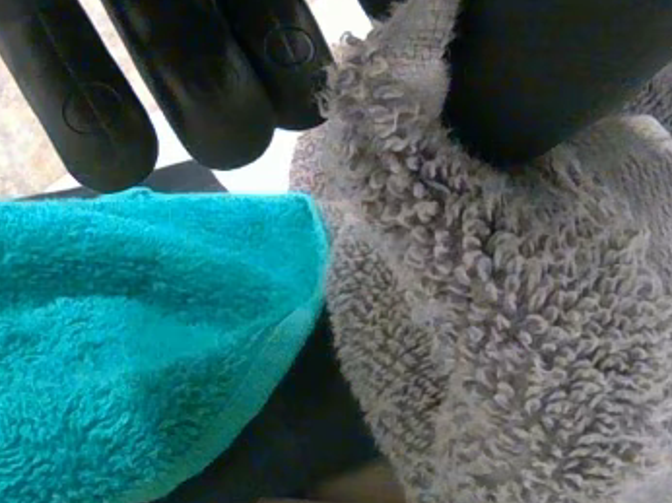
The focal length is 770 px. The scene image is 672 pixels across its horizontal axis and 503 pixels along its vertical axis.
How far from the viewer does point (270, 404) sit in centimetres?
19.1

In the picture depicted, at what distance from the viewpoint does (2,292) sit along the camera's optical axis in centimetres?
20.4

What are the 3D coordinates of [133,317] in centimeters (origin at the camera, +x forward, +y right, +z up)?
(20.4, -5.4, -1.7)

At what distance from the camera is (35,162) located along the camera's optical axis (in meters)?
0.637

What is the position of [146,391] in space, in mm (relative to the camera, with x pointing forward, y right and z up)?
(169, -41, -30)

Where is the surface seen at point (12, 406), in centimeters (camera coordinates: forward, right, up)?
(15.9, -6.7, -3.2)

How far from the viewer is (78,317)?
0.631ft

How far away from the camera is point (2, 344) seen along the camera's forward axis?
175 millimetres

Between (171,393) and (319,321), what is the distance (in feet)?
0.163

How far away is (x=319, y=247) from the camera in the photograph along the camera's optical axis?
245 mm

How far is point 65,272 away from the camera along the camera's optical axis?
0.213 metres

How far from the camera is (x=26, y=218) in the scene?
0.216 m

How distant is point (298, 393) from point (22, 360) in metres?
0.065

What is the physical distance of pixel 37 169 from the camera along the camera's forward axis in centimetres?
63.9
